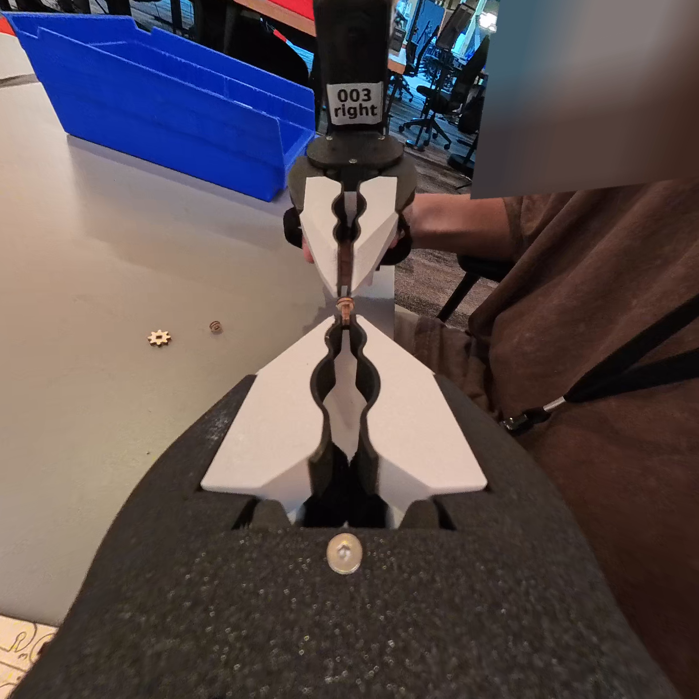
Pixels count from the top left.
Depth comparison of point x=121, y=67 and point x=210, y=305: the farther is point x=121, y=67.
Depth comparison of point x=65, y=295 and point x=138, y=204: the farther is point x=138, y=204.
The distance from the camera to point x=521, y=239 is 32.8 cm.
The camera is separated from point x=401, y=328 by 38.0 cm.
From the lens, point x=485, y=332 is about 35.2 cm away.
